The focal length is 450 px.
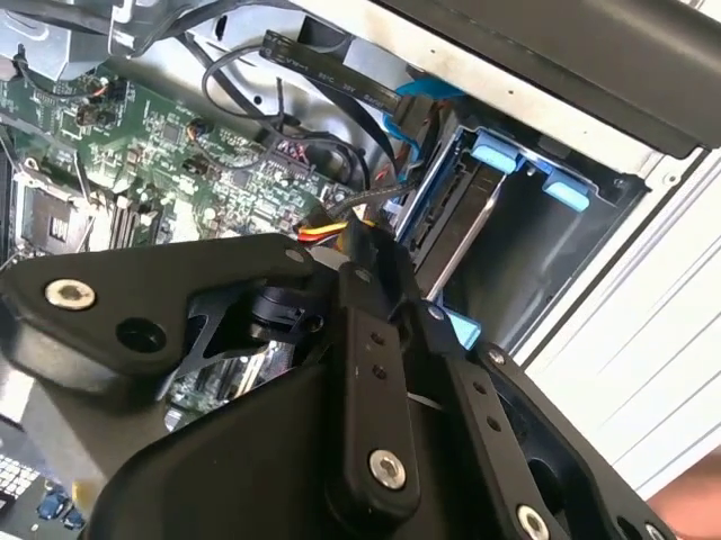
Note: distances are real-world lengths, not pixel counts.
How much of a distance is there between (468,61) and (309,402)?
0.118m

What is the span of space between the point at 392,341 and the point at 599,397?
374 mm

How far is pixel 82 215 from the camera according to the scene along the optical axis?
14.13 inches

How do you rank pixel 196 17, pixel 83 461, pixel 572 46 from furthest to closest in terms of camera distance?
pixel 196 17 → pixel 572 46 → pixel 83 461

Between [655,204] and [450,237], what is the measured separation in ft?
0.242

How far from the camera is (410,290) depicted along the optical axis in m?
0.129

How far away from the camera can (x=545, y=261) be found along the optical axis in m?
0.211

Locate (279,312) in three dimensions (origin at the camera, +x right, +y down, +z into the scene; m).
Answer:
(-0.019, 0.010, 0.107)

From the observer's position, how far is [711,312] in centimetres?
34.3

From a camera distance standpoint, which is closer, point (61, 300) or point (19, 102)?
point (61, 300)

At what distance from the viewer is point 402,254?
0.479ft

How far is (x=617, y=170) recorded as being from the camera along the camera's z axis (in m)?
0.149

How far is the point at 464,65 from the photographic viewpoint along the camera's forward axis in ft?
0.464

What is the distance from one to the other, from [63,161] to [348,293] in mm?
339

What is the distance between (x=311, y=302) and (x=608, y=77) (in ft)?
0.378

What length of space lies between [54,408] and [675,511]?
0.647 metres

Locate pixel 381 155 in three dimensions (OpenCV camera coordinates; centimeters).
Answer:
(1.5, -8.0, 31.4)

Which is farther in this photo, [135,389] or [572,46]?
[572,46]

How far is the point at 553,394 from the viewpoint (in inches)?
15.50

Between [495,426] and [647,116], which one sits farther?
[647,116]

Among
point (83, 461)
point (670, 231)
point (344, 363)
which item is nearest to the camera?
point (83, 461)

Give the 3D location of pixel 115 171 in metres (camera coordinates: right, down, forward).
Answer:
(-0.188, -0.075, 0.340)

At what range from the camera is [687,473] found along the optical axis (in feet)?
1.609
